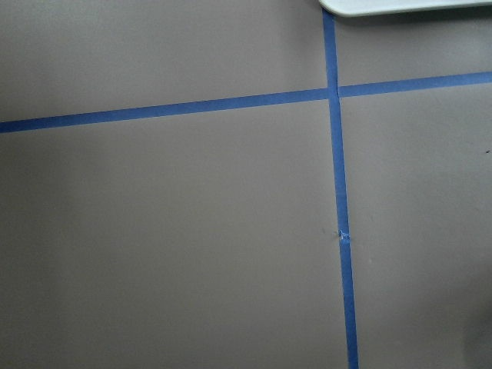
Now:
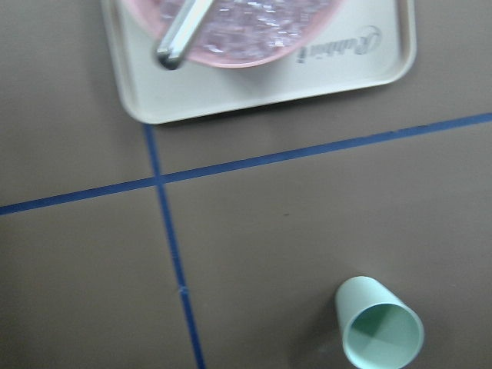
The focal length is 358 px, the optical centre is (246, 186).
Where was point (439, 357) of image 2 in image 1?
out of view
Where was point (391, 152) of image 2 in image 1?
out of view
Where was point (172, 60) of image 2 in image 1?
out of view
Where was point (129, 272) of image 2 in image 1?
[279, 209]
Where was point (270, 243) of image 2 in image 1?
[461, 185]
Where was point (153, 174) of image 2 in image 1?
[327, 85]
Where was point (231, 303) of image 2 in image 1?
[403, 260]
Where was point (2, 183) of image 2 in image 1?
[137, 81]
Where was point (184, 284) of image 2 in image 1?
[346, 231]
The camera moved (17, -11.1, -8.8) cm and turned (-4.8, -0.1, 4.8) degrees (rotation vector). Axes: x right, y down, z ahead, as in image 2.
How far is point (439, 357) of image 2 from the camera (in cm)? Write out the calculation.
Match in image 1: out of view, so can't triangulate
Estimated depth: about 44.0 cm
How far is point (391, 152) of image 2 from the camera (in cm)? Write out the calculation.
Match in image 1: out of view, so can't triangulate
Estimated depth: about 39.6 cm
